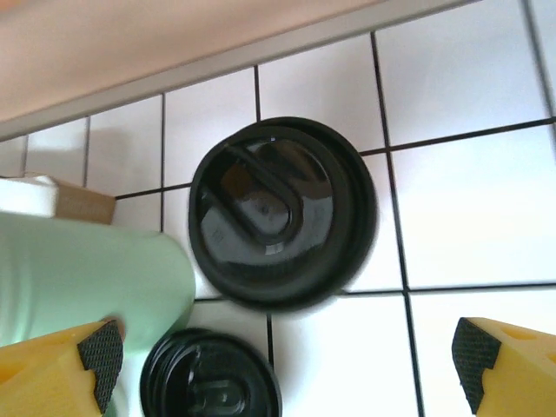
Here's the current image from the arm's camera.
Input: How far must I push the gripper forward so the fingertips line up with the mint holder at (87,268) (inches)? Leave out the unit.
Output: 3.6
Input: how much do we translate the arm in the plane perpendicular to the gripper's axis to target the loose black lid at (208,392)
I need it in inches.
Output: 2.0 to the left, 5.8 down
Input: Does the end effector have to travel left to line up with the mint holder at (87,268)? Yes or no?
Output: yes
Input: How far past the fingertips, in the pointing direction, is the loose black lid at (208,392) (inches)? Leave out the unit.
Output: 3.5
